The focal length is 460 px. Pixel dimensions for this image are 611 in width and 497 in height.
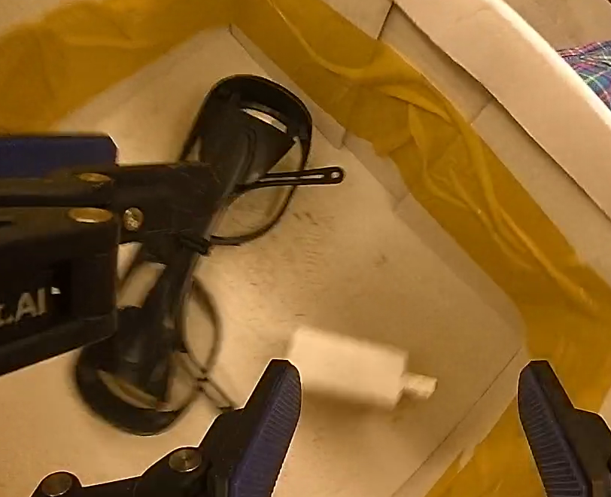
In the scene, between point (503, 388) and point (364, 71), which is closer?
point (364, 71)

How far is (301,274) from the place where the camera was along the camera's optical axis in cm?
19.4

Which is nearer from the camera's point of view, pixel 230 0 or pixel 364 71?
pixel 364 71

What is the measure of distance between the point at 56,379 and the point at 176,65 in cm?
15.4

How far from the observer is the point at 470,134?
133 mm

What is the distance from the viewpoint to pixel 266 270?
19.3cm

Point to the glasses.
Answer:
[228,161]

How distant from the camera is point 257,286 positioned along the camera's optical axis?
19.2cm

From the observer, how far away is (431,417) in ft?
0.598

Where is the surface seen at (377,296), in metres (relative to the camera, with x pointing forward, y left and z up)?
(0.194, -0.030, -0.020)

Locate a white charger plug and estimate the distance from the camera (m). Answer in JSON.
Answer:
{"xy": [352, 368], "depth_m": 0.158}

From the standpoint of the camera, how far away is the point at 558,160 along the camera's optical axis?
0.107m

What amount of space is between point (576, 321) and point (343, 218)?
0.105 metres

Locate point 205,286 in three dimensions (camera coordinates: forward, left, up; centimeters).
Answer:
(18.9, 4.2, -1.5)

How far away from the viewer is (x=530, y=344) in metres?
0.168

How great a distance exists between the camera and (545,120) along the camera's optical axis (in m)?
0.102

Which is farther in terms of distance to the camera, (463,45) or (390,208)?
(390,208)

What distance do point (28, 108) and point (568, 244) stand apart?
0.214 meters

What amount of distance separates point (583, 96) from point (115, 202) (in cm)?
10.5
